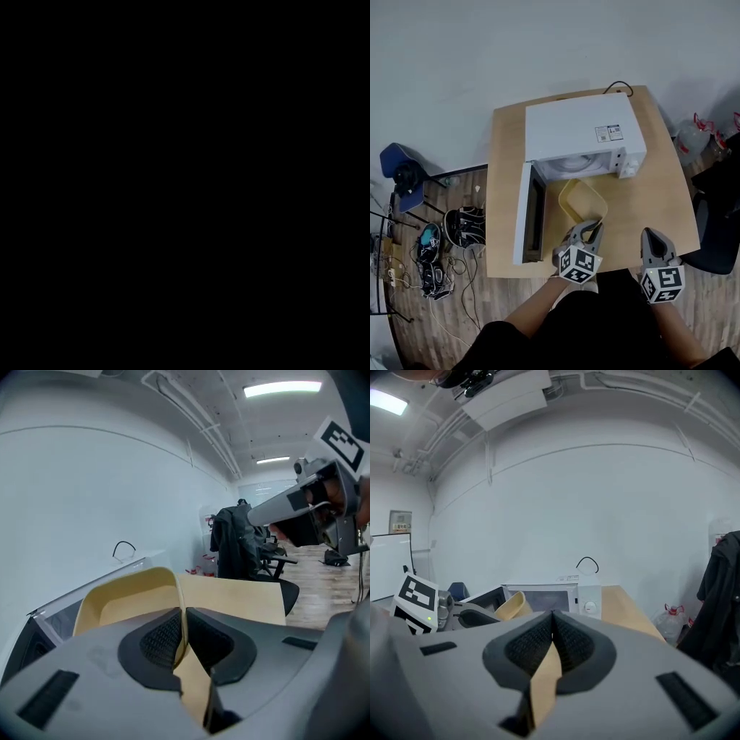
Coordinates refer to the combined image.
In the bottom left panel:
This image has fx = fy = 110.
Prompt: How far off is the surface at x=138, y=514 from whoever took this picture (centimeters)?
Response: 88.3 centimeters.

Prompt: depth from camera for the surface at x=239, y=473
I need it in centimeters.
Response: 333.9 centimeters.

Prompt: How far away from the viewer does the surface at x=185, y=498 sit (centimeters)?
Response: 143.4 centimeters.

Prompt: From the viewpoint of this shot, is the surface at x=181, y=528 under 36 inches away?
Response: No.

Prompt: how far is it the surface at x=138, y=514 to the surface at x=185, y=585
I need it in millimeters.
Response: 727 millimeters.

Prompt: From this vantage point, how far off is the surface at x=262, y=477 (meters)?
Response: 3.241 meters.

